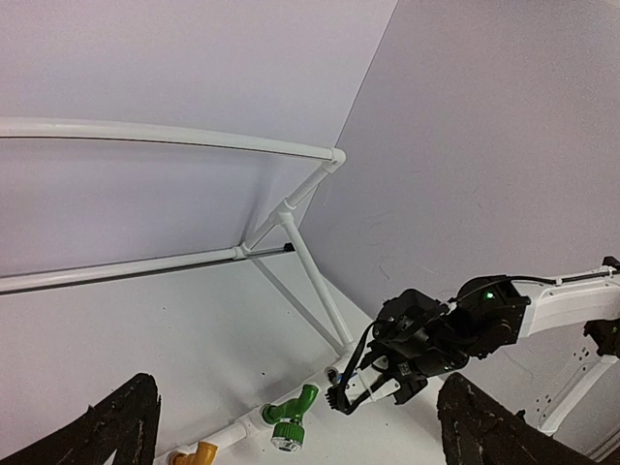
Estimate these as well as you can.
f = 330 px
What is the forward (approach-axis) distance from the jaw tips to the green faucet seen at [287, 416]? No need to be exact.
6in more.
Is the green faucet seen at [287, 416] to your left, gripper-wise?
Yes
